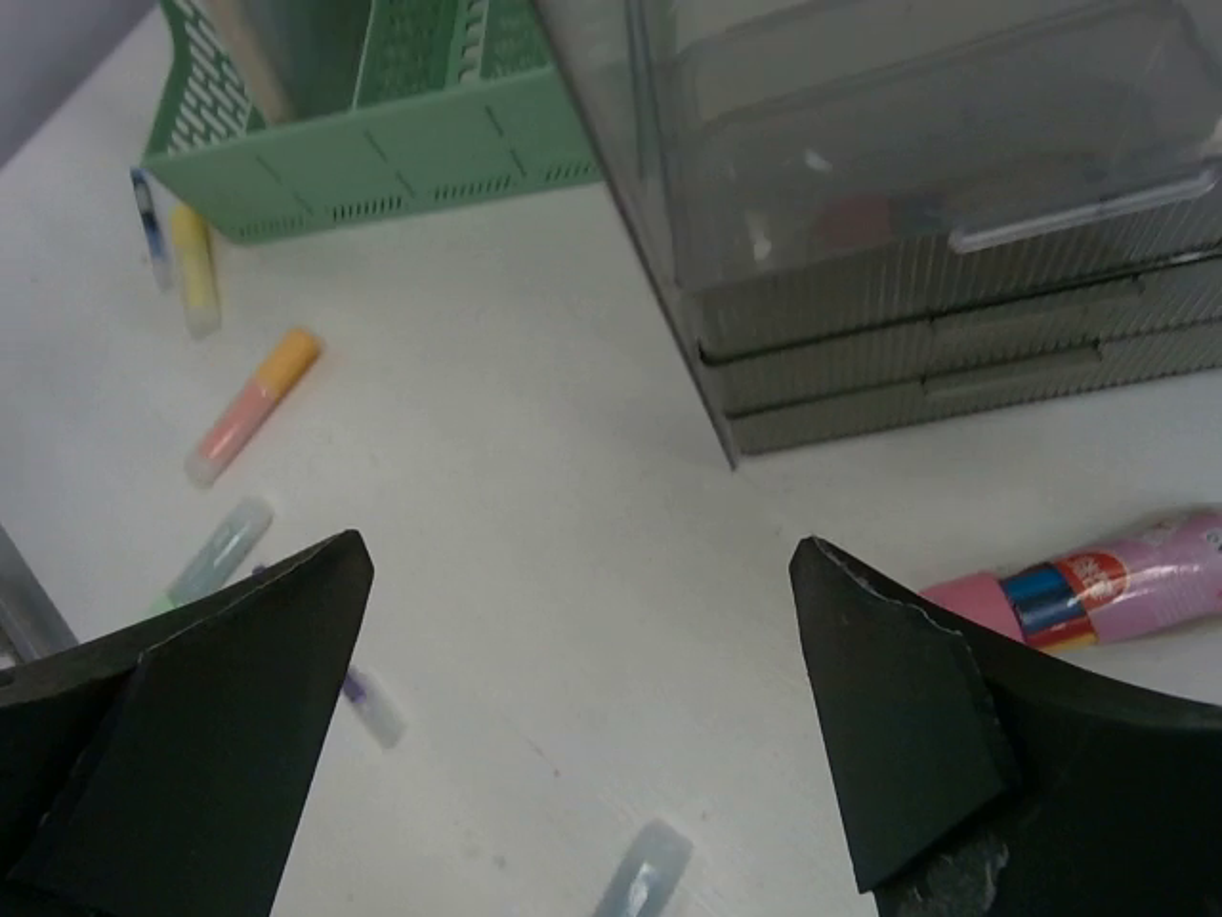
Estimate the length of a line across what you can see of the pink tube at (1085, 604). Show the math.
Actual size ≈ 3.6 cm
Edges: (1072, 552), (1096, 643)
Apparent size = √((1096 − 1072)² + (643 − 552)²) = 94 px
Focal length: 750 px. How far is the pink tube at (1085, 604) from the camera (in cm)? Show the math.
Distance = focal length × actual size / apparent size = 750 × 3.6 / 94 = 28.7 cm
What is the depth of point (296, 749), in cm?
11.8
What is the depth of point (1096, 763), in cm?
5.8
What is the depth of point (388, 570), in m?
0.416
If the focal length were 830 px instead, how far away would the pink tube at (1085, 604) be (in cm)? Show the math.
Distance = focal length × actual size / apparent size = 830 × 3.6 / 94 = 31.8 cm
